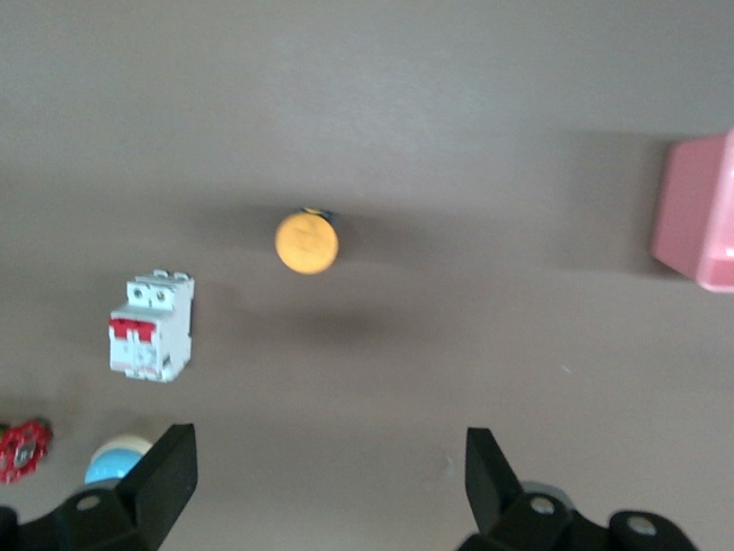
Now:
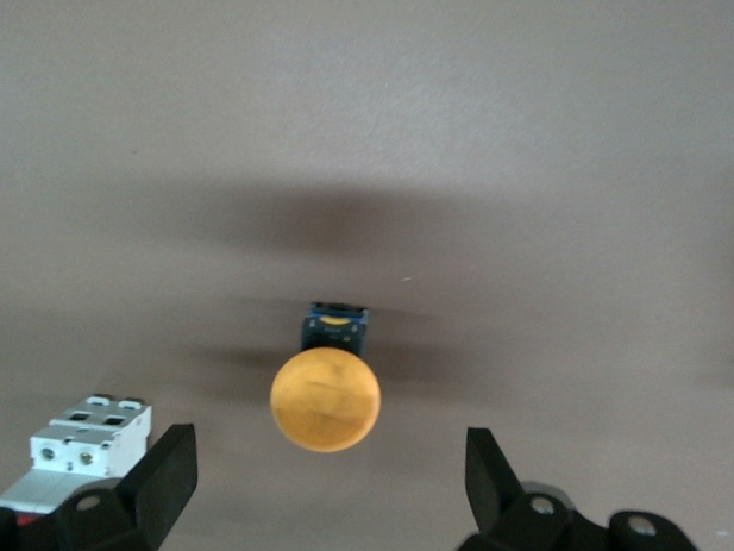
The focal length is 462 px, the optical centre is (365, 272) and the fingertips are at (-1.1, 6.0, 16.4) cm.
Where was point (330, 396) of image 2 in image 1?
[309, 239]
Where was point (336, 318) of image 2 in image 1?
[314, 210]
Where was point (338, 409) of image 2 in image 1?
[313, 246]
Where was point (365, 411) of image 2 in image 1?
[328, 248]
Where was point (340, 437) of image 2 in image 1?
[314, 262]
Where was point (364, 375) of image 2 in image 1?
[328, 229]
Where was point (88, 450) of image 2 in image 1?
[162, 292]
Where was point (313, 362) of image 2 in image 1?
[300, 219]
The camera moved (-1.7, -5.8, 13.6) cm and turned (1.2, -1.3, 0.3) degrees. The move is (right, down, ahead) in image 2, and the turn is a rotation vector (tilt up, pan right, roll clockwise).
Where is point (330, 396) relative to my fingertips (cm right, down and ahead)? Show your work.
Same point in image 1: (309, 239)
Lens distortion: small
With the camera's turn undone = (309, 239) rotated by (-1.2, 1.3, -0.3) degrees = (320, 249)
Shift in y = 249 − 396 = -147 px
Pixels from centre = 249 − 272 = -23 px
Depth = (focal length × move down − pixels from centre × move ahead) / shift = (462 × (-5.8) − (-23) × 13.6) / (-147) = (-2679.6 − (-312.8)) / (-147) = -2366.8 / (-147) = 16.1 cm
Right of the camera = (x − centre x) × depth / focal length = (330 − 365) × 16.1 / 462 = -1.2 cm
Down from the camera = (y − centre y) × depth / focal length = (396 − 272) × 16.1 / 462 = 4.3 cm
Offset = (right, down, depth) − fingertips = (-1.2, 4.3, 16.1) − (-1.1, 6.0, 16.4) = (-0.1, -1.7, -0.3) cm
Between the fingers? maybe
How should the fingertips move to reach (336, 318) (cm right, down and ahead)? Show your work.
Same point in image 1: (314, 210)
Lens distortion: small
With the camera's turn undone = (314, 210) rotated by (-1.2, 1.3, -0.3) degrees = (324, 220)
Shift in y = 220 − 318 = -98 px
Pixels from centre = 220 − 272 = -52 px
Depth = (focal length × move down − pixels from centre × move ahead) / shift = (462 × (-5.8) − (-52) × 13.6) / (-98) = (-2679.6 − (-707.2)) / (-98) = -1972.4 / (-98) = 20.1 cm
Right of the camera = (x − centre x) × depth / focal length = (336 − 365) × 20.1 / 462 = -1.3 cm
Down from the camera = (y − centre y) × depth / focal length = (318 − 272) × 20.1 / 462 = 2.0 cm
Offset = (right, down, depth) − fingertips = (-1.3, 2.0, 20.1) − (-1.1, 6.0, 16.4) = (-0.2, -4.0, 3.7) cm
Between the fingers? no
